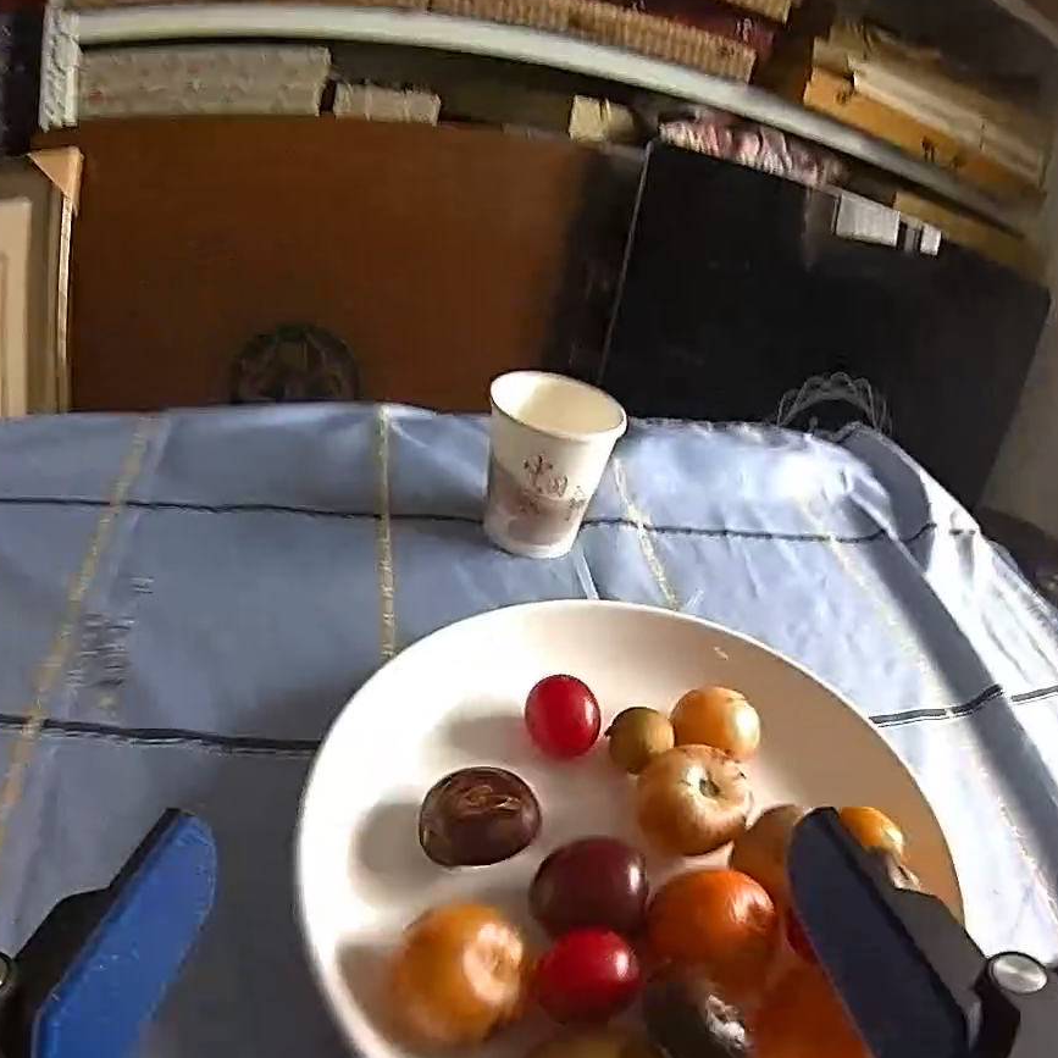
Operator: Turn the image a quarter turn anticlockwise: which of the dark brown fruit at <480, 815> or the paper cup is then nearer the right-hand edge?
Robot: the dark brown fruit
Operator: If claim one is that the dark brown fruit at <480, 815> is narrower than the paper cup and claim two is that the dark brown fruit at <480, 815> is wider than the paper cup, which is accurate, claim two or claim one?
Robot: claim one
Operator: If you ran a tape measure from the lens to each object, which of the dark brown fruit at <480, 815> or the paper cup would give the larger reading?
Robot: the paper cup
